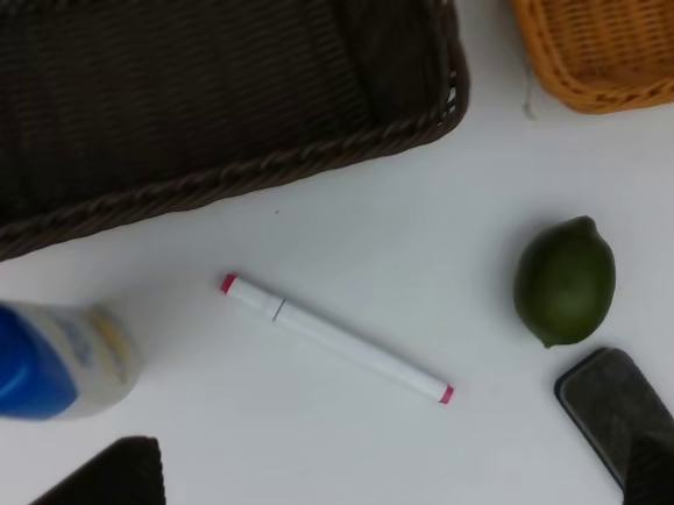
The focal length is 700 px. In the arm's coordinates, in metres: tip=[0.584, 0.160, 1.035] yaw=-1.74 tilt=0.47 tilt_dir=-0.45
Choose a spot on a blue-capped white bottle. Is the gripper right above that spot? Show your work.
Blue-capped white bottle: pixel (71, 361)
Going straight down, the gripper lands at: (312, 355)
Offset right in the picture ≈ -0.107 m
Offset up in the picture ≈ 0.007 m
Picture right, in the arm's axes = (cos(yaw), sin(yaw)) = (cos(-1.74), sin(-1.74)) = (-0.168, -0.986)
Picture up, in the arm's axes = (-sin(yaw), cos(yaw)) = (0.986, -0.168)
Move = offset right × picture right + offset up × picture up = -0.107 × (-0.168, -0.986) + 0.007 × (0.986, -0.168) = (0.025, 0.104) m
Target = tip + move = (0.584, 0.160) + (0.025, 0.104) = (0.609, 0.264) m
Length of the move = √(0.025² + 0.104²) = 0.107 m
Lined up (within 0.02 m)? 0.107 ≥ 0.02, so no
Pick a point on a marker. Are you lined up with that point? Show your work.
Marker: pixel (277, 308)
Going straight down, the gripper lands at: (312, 355)
Offset right in the picture ≈ -0.021 m
Offset up in the picture ≈ 0.029 m
Picture right, in the arm's axes = (cos(yaw), sin(yaw)) = (cos(-1.74), sin(-1.74)) = (-0.168, -0.986)
Picture up, in the arm's axes = (-sin(yaw), cos(yaw)) = (0.986, -0.168)
Move = offset right × picture right + offset up × picture up = -0.021 × (-0.168, -0.986) + 0.029 × (0.986, -0.168) = (0.032, 0.016) m
Target = tip + move = (0.584, 0.160) + (0.032, 0.016) = (0.616, 0.176) m
Length of the move = √(0.032² + 0.016²) = 0.036 m
Lined up (within 0.02 m)? 0.036 ≥ 0.02, so no
